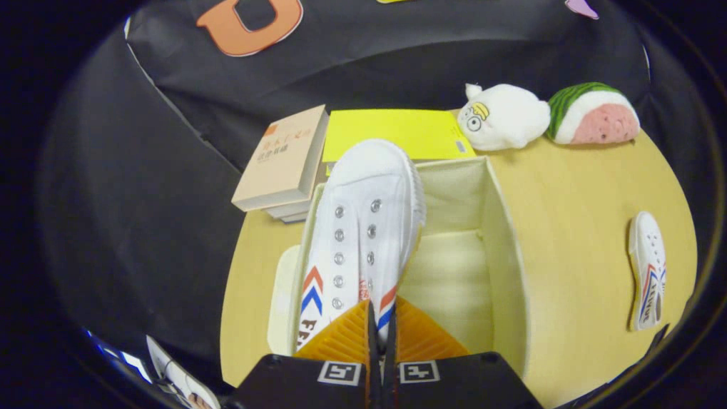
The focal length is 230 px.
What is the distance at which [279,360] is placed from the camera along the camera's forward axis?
0.212 ft

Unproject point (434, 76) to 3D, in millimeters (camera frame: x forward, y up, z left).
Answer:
(506, 399, -181)

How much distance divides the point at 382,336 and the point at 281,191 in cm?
30.4

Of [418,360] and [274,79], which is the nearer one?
[418,360]

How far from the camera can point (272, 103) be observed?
1.902 feet

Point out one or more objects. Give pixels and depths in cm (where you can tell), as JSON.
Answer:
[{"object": "white canvas shoe", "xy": [362, 229], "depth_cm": 15.4}, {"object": "open cream storage box", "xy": [501, 229], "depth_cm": 19.3}, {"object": "box lid", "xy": [282, 297], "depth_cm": 37.5}, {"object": "yellow folder", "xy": [394, 132], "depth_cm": 40.1}, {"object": "watermelon plush", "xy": [593, 113]}, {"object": "white plush toy", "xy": [501, 118], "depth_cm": 32.4}]

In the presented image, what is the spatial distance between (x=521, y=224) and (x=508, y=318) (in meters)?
0.201

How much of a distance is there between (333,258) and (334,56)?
22.52 inches

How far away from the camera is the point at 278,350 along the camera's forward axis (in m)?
0.307

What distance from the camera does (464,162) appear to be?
20.7cm

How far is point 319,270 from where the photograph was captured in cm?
16.1

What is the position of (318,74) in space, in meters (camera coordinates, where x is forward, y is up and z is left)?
(0.512, 0.396, 0.128)

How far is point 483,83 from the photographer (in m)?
0.501

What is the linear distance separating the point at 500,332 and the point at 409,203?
214mm

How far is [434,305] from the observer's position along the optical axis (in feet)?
0.905

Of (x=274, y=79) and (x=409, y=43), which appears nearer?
(x=409, y=43)

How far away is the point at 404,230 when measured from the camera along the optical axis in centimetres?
13.6

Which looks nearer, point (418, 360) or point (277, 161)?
point (418, 360)
